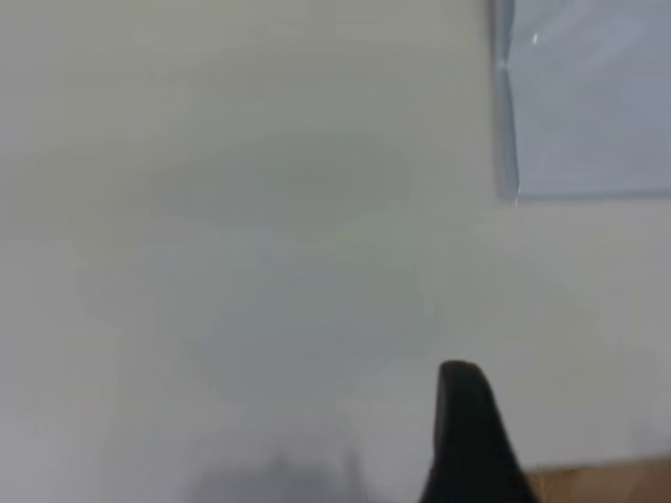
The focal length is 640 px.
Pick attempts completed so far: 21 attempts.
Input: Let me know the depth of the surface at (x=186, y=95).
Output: 0.529 metres or so.
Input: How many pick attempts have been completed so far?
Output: A total of 21 attempts have been completed so far.
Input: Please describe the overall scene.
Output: The photo shows a mostly bare, pale surface with a flat grey item partly visible in the upper right corner. A dark, rounded object, possibly a gripper finger, extends in from the bottom edge. A small brownish area is visible in the lower right corner.
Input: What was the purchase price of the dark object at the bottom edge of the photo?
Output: The photo cannot show its price.
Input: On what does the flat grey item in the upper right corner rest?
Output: The flat grey item rests on a pale, smooth surface.
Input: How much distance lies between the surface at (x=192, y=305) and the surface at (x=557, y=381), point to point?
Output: About 0.277 metres, straight-line.
